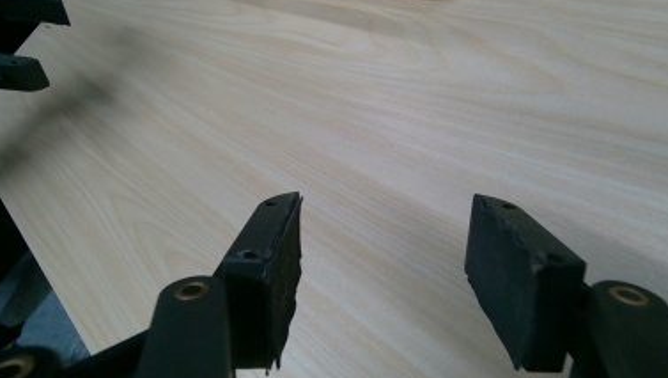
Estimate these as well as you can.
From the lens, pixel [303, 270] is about 184 millimetres away.
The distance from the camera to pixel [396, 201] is 176 millimetres.
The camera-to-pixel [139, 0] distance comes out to 395 millimetres.
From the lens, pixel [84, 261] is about 261 millimetres away.
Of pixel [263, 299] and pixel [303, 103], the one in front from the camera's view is pixel [263, 299].
